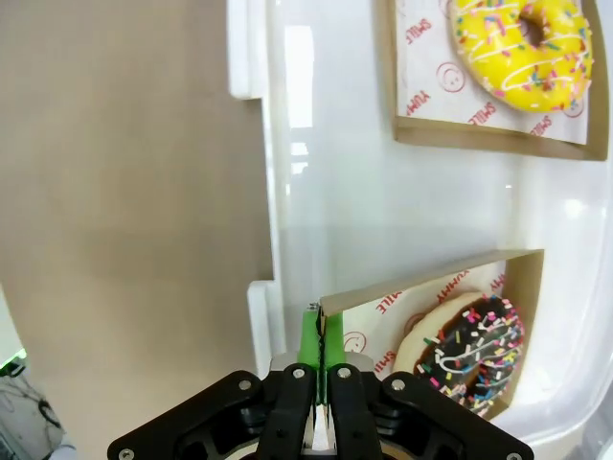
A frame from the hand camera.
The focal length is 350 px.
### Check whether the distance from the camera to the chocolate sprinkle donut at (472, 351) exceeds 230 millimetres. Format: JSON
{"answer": false}

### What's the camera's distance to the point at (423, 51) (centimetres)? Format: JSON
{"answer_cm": 16.4}

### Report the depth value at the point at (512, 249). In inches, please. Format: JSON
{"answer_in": 7.7}

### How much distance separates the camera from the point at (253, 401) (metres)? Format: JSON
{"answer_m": 0.093}

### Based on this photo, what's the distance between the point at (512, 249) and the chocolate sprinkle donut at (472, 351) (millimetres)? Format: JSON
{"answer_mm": 80}

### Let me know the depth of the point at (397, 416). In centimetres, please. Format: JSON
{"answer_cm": 8.9}

